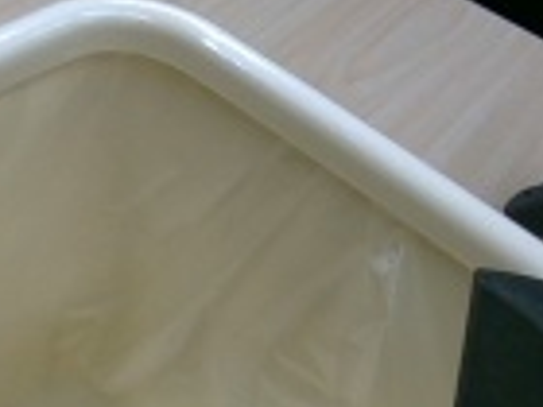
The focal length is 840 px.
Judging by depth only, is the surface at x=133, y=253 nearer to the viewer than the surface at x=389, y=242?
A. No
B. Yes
A. No

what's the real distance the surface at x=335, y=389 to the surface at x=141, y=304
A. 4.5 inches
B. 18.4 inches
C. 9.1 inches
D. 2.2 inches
D. 2.2 inches

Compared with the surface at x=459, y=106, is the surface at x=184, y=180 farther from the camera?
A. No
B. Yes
A. No

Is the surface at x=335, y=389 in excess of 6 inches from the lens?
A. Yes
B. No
A. Yes

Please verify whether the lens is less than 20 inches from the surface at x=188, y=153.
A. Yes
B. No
A. Yes

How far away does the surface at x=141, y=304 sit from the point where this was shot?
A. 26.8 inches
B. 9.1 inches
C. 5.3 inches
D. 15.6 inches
B. 9.1 inches

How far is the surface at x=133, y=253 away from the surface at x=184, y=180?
1.2 inches

